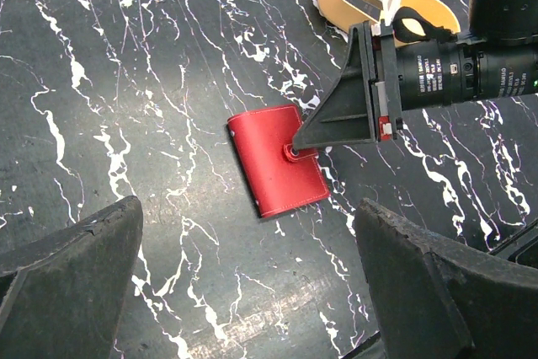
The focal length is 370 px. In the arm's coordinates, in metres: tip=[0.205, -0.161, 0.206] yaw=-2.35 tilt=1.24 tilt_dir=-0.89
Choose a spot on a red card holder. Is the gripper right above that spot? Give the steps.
Red card holder: pixel (283, 174)
Going straight down, the gripper lands at: (182, 250)
Error right in the picture ≈ 0.089 m
Error up in the picture ≈ 0.072 m
Picture right, in the arm's axes = (cos(yaw), sin(yaw)) = (cos(-2.35), sin(-2.35)) = (-0.703, -0.711)
Picture up, in the arm's axes = (-sin(yaw), cos(yaw)) = (0.711, -0.703)
Move = error right * picture right + error up * picture up = 0.089 * (-0.703, -0.711) + 0.072 * (0.711, -0.703) = (-0.011, -0.114) m
New position = tip + move = (0.205, -0.161) + (-0.011, -0.114) = (0.194, -0.275) m
Distance to move = sqrt((-0.011)^2 + (-0.114)^2) = 0.115 m
Lined up (within 0.02 m)? 0.115 >= 0.02, so no
